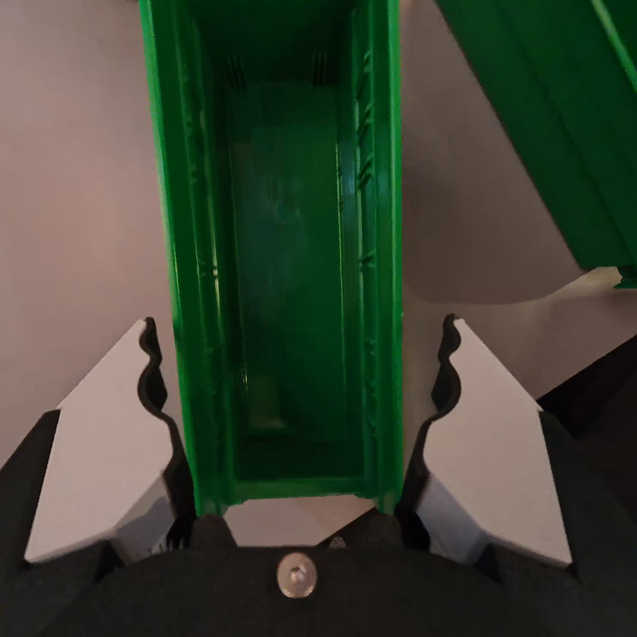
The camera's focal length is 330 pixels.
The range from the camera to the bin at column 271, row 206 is 0.236 meters.
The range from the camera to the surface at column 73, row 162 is 0.272 meters.
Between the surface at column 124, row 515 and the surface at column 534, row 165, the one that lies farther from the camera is the surface at column 534, row 165.
